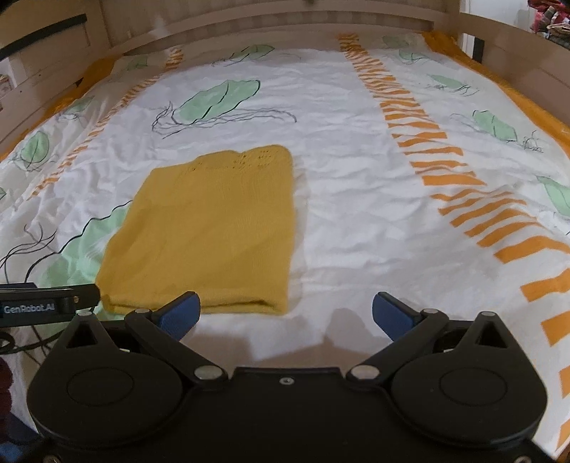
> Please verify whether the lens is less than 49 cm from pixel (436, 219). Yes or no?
Yes
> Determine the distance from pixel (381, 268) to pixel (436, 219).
8.7 cm
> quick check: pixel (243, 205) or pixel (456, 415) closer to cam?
Pixel (456, 415)
